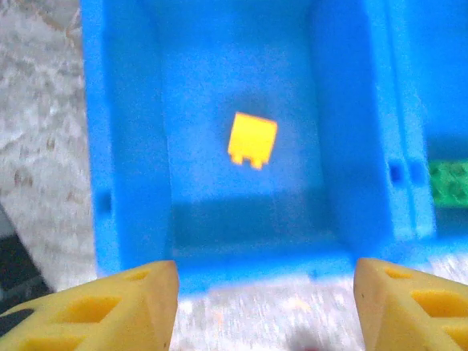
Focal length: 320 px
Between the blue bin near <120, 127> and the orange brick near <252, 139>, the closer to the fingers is the blue bin.
